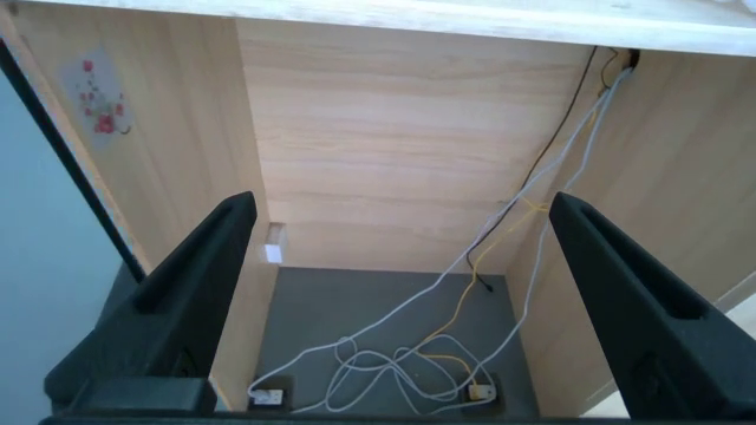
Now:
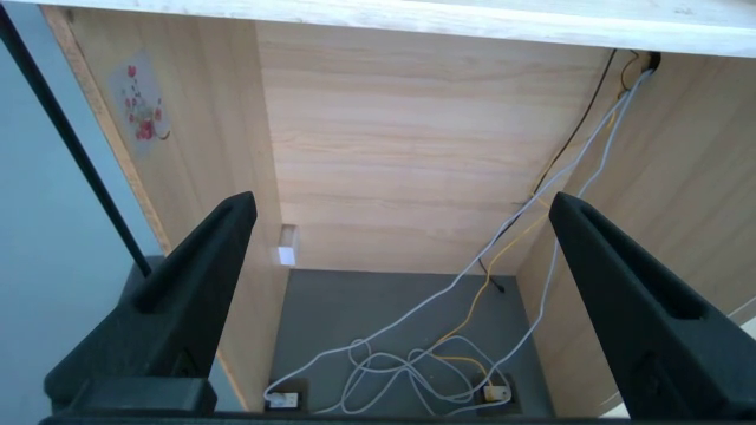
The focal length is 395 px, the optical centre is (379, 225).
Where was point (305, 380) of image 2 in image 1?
[290, 377]
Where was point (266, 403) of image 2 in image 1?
[250, 399]
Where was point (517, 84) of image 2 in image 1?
[499, 82]
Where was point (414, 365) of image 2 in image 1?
[399, 363]
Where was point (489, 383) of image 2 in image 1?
[473, 381]
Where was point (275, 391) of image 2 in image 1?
[260, 388]
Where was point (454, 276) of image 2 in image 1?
[439, 275]
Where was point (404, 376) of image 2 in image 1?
[389, 374]
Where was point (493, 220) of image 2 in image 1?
[479, 219]
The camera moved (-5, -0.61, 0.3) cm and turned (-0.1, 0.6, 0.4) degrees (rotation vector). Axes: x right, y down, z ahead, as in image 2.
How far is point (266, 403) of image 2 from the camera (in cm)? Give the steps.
In image 1: (250, 399)
Lens distortion: small
Without the rotation = (250, 399) rotated by (0.1, -0.6, -0.4) degrees = (247, 400)
Parallax in x = 247 - 266 = -19 px
Pixels from centre = 247 - 379 = -132 px
Depth = (focal length * move right - pixels from centre * move ahead) / parallax = (395 * (-5) - (-132) * 0.3) / (-19) = (-1975 - (-39.6)) / (-19) = -1935.4 / (-19) = 101.9 cm
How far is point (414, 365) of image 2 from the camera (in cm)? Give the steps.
In image 1: (399, 363)
Lens distortion: small
Without the rotation = (399, 363) rotated by (0.1, -0.6, -0.4) degrees = (396, 362)
Parallax in x = 396 - 414 = -18 px
Pixels from centre = 396 - 379 = 17 px
Depth = (focal length * move right - pixels from centre * move ahead) / parallax = (395 * (-5) - 17 * 0.3) / (-18) = (-1975 - 5.1) / (-18) = -1980.1 / (-18) = 110.0 cm
